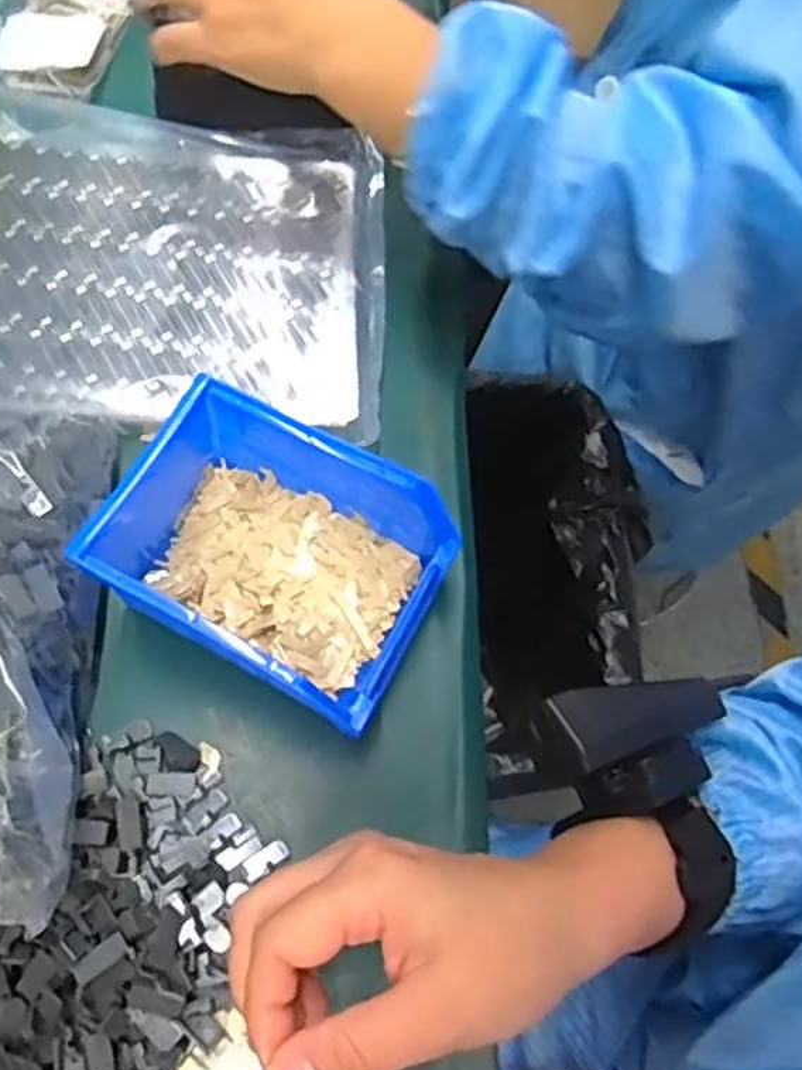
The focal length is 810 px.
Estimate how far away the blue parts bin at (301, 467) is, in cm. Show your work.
Edges: (137, 459), (418, 626)
Actual span ≈ 14.8 cm
Apparent span = √((418 - 137)² + (626 - 459)²) = 327 px
Depth = focal length · actual span / apparent span = 810 · 14.8 / 327 = 36.7 cm
